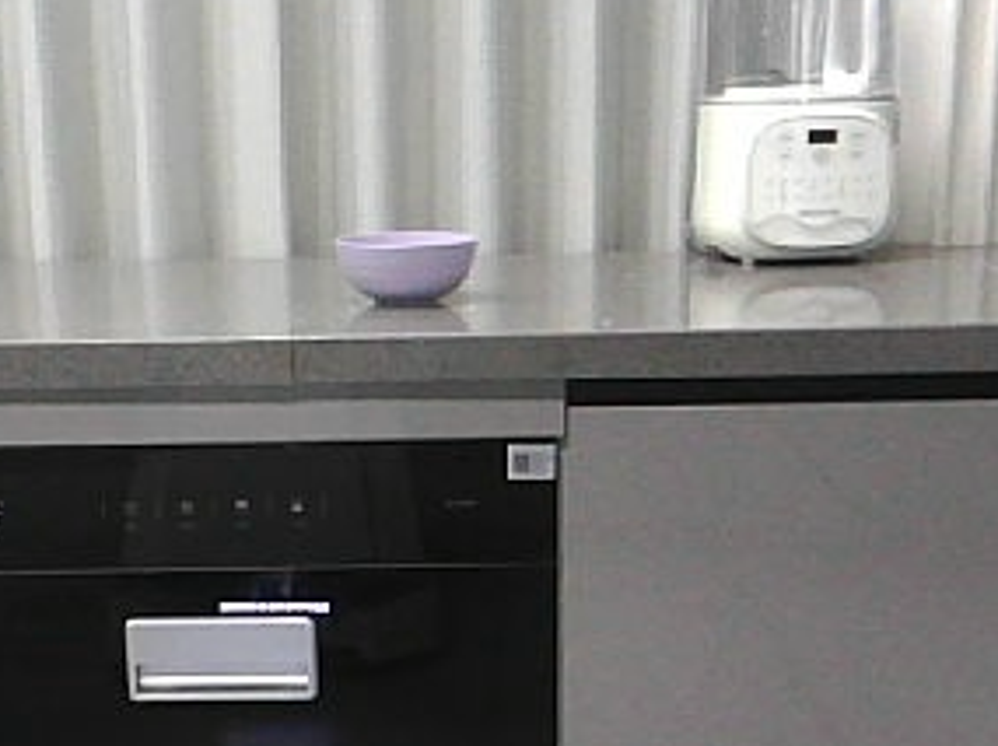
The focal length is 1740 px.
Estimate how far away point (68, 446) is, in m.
1.435
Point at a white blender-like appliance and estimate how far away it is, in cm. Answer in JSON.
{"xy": [800, 96], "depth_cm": 176.1}
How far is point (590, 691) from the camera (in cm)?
149.0
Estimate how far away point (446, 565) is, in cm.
146.4
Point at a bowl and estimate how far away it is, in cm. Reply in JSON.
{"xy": [404, 264], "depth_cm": 152.5}
